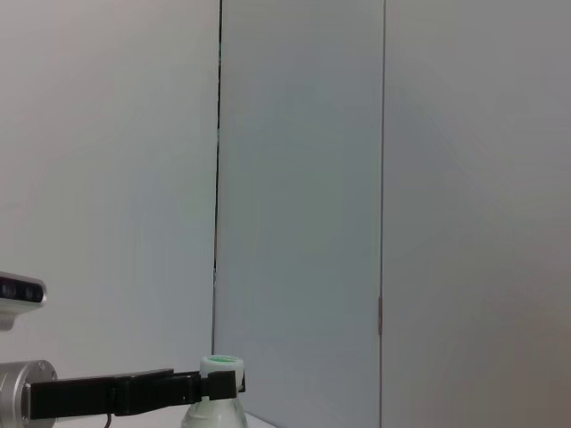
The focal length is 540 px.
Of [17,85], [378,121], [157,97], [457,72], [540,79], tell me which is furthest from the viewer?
[157,97]

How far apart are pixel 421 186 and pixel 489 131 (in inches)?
3.90

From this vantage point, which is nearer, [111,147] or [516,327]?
[516,327]

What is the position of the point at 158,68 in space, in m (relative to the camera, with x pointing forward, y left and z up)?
(0.935, 0.230, 0.253)

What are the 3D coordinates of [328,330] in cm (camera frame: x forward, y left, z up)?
(73.4, -5.0, -15.7)

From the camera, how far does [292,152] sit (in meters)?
0.826

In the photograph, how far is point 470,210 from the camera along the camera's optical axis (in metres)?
0.565

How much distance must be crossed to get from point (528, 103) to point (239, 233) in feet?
1.776

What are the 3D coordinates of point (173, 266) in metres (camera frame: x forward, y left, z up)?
(0.943, 0.207, -0.089)

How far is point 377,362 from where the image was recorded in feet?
2.155

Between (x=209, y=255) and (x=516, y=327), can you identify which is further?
(x=209, y=255)

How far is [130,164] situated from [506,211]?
60.9cm

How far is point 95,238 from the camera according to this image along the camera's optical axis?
86.6cm

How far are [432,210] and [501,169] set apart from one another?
9.2 centimetres

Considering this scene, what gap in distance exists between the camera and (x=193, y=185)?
96.8 centimetres

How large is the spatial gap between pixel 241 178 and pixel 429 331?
1.517 feet

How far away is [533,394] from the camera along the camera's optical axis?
50.1 cm

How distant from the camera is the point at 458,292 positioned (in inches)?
22.46

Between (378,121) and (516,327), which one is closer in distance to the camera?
(516,327)

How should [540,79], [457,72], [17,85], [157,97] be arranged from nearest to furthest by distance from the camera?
[540,79] < [457,72] < [17,85] < [157,97]

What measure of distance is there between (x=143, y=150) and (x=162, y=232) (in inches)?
5.64

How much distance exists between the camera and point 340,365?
2.336 ft

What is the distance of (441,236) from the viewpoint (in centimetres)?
59.2
